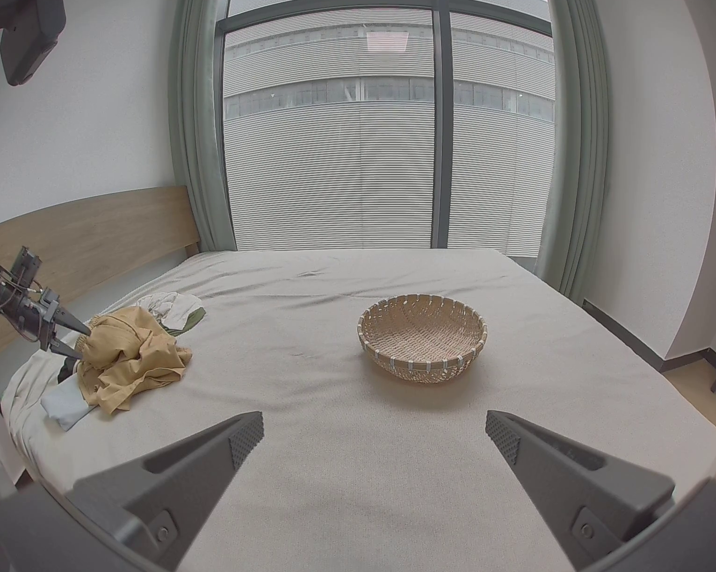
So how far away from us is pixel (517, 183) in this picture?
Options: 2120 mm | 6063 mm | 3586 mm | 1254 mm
1254 mm
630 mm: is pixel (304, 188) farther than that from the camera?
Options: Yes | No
Yes
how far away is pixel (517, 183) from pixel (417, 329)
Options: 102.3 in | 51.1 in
51.1 in
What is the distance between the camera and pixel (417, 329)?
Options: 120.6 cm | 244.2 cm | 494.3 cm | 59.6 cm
59.6 cm
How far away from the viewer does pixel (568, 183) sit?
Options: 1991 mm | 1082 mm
1082 mm
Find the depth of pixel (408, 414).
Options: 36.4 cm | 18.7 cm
36.4 cm
